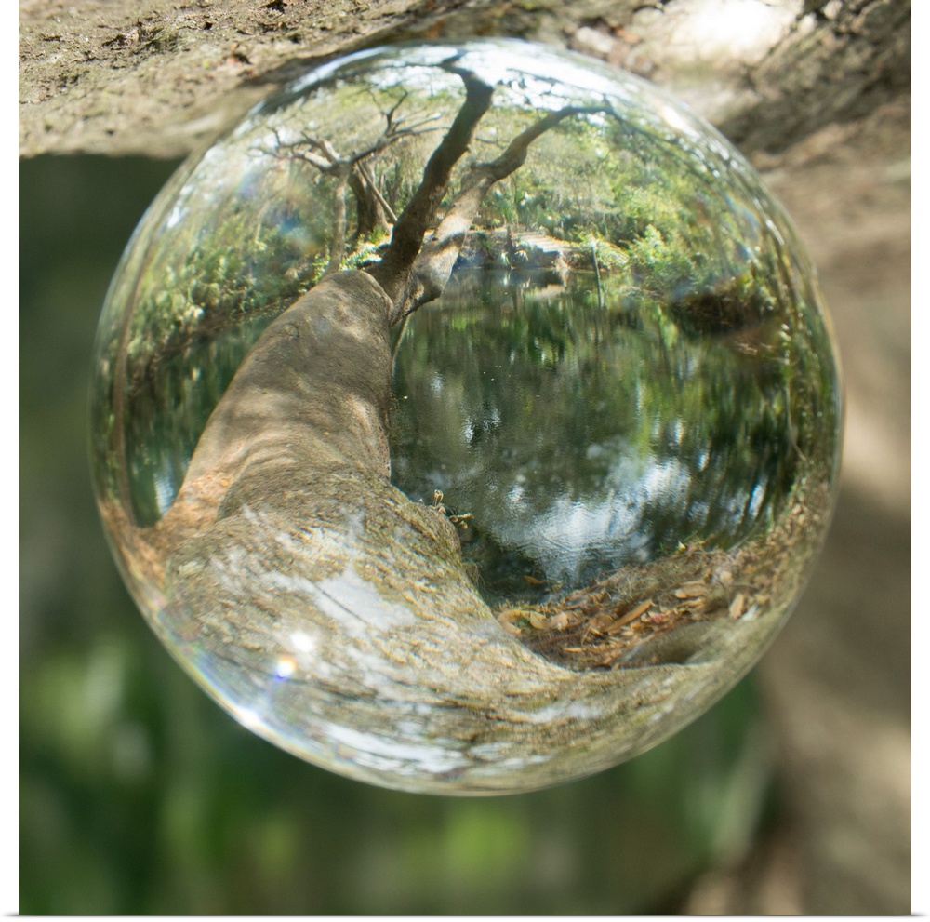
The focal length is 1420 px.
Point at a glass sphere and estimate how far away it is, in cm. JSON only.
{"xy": [465, 420], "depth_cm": 14.2}
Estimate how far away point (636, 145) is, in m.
0.156
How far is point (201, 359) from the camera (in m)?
0.153
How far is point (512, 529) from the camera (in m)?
0.144
